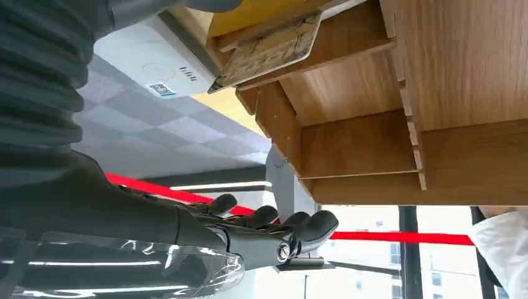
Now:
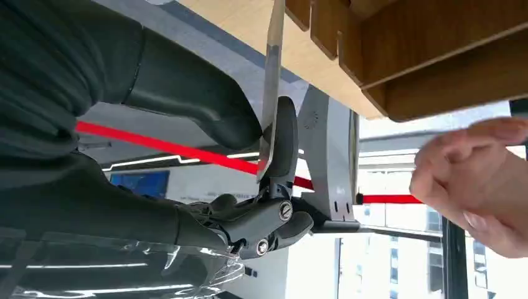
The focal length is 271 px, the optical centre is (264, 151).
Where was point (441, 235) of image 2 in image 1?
[399, 268]
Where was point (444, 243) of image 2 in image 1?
[403, 276]
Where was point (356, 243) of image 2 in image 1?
[322, 277]
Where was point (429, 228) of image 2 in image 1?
[391, 261]
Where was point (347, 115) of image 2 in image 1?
hidden
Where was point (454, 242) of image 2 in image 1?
[411, 275]
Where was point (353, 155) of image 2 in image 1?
hidden
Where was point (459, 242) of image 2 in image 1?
[415, 274]
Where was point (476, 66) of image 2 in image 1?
[387, 181]
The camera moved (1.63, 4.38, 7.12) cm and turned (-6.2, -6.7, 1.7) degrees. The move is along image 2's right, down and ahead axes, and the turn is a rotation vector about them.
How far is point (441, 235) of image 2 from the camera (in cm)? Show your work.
Same point in image 1: (399, 268)
Lens distortion: small
Corrected for the turn = (399, 268) rotated by (6.2, 6.7, -1.7) degrees = (438, 237)
Parallax in x = 438 - 441 = -3 px, too small to triangulate
Depth ≈ 299.5 cm
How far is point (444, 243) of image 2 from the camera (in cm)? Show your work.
Same point in image 1: (403, 276)
Lens distortion: small
Corrected for the turn = (403, 276) rotated by (6.2, 6.7, -1.7) degrees = (442, 245)
Parallax in x = 442 - 444 = -2 px, too small to triangulate
Depth ≈ 285.1 cm
